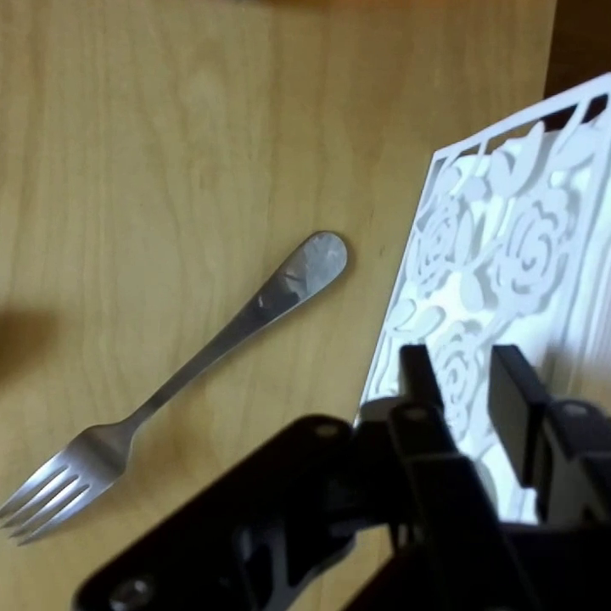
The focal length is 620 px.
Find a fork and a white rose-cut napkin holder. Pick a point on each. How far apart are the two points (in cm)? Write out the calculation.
Fork: pixel (81, 472), depth ~ 27.9 cm
White rose-cut napkin holder: pixel (568, 215), depth ~ 18.4 cm
Offset across the image ~ 21.1 cm
Depth offset = 27.9 - 18.4 = 9.5 cm
Total distance = sqrt(offset across the image**2 + depth offset**2) = sqrt(21.1**2 + 9.5**2) = 23.1 cm
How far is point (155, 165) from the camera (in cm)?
29.2
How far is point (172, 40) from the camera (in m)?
0.289
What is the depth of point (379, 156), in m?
0.316
